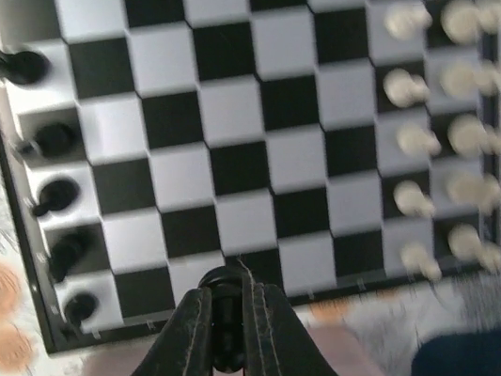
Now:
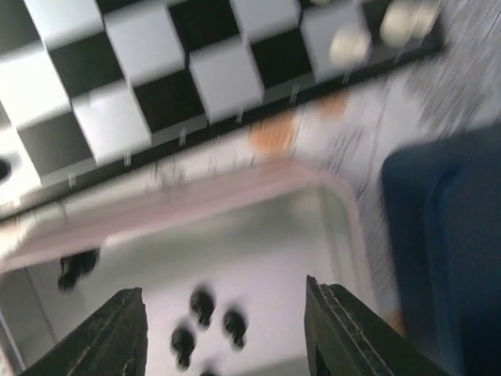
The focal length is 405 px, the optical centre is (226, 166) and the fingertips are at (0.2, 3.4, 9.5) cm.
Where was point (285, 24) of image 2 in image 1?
[369, 226]
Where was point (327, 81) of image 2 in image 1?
[393, 278]
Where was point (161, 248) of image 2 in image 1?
out of view
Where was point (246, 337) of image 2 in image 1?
out of view
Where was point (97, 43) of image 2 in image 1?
[204, 217]
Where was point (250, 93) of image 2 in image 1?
[324, 277]
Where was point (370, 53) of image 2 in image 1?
[436, 260]
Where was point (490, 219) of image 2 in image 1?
out of view
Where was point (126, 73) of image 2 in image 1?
[222, 245]
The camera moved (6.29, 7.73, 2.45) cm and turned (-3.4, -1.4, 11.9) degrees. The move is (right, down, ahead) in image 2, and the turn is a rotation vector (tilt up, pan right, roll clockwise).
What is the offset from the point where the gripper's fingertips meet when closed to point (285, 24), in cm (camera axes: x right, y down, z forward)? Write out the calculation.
Match in image 1: (369, 226)
Lens distortion: small
With the camera's turn undone = (369, 226) rotated by (3.4, 1.4, -11.9) degrees = (386, 170)
Shift in y = 170 - 24 = 146 px
Pixels from centre = 170 - 166 = 4 px
Depth = (focal length · move down - pixels from centre · move ahead) / shift = (405 · 7.73 - 4 · 2.45) / 146 = (3130.65 - 9.8) / 146 = 3120.85 / 146 = 21.4 cm
Right of the camera = (x - centre x) · depth / focal length = (285 - 226) · 21.4 / 405 = 3.1 cm
Down from the camera = (y - centre y) · depth / focal length = (24 - 166) · 21.4 / 405 = -7.5 cm
Offset = (right, down, depth) - fingertips = (3.1, -7.5, 21.4) - (0.2, 3.4, 9.5) = (2.9, -10.9, 11.9) cm
Between the fingers? no
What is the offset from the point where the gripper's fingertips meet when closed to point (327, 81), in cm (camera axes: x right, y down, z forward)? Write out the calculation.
Match in image 1: (393, 278)
Lens distortion: small
With the camera's turn undone = (393, 278) rotated by (3.4, 1.4, -11.9) degrees = (420, 216)
Shift in y = 216 - 81 = 135 px
Pixels from centre = 216 - 166 = 50 px
Depth = (focal length · move down - pixels from centre · move ahead) / shift = (405 · 7.73 - 50 · 2.45) / 135 = (3130.65 - 122.5) / 135 = 3008.15 / 135 = 22.3 cm
Right of the camera = (x - centre x) · depth / focal length = (327 - 226) · 22.3 / 405 = 5.6 cm
Down from the camera = (y - centre y) · depth / focal length = (81 - 166) · 22.3 / 405 = -4.7 cm
Offset = (right, down, depth) - fingertips = (5.6, -4.7, 22.3) - (0.2, 3.4, 9.5) = (5.4, -8.1, 12.8) cm
Between the fingers? no
